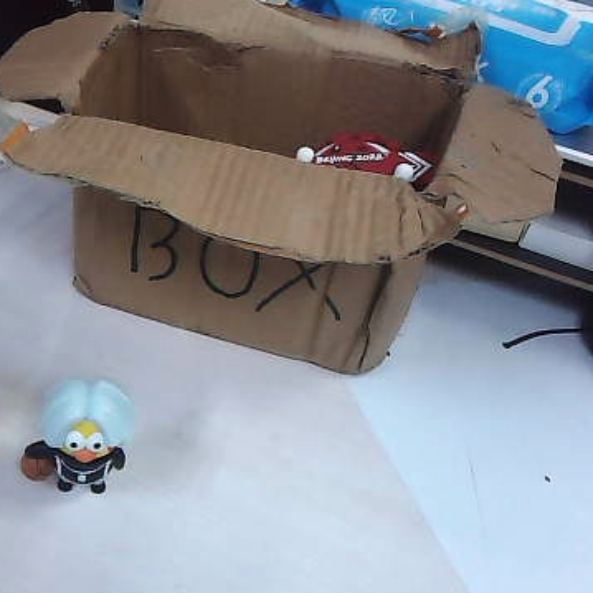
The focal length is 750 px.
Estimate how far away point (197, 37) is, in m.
0.440
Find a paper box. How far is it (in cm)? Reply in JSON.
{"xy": [207, 232], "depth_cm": 32.5}
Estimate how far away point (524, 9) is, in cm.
48.3
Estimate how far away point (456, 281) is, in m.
0.537
